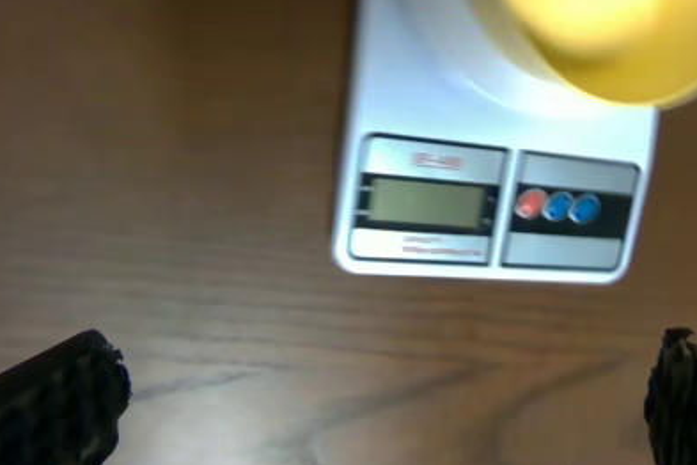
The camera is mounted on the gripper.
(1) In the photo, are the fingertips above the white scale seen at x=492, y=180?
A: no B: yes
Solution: A
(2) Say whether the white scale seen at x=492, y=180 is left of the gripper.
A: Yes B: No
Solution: B
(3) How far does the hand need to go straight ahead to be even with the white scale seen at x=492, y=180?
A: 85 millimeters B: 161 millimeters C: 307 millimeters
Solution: B
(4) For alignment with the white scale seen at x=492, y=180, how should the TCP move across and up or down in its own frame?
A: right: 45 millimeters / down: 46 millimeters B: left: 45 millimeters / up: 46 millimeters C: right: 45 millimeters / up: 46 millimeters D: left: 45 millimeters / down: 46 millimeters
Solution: A
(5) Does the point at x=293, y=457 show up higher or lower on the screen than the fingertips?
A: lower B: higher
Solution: A
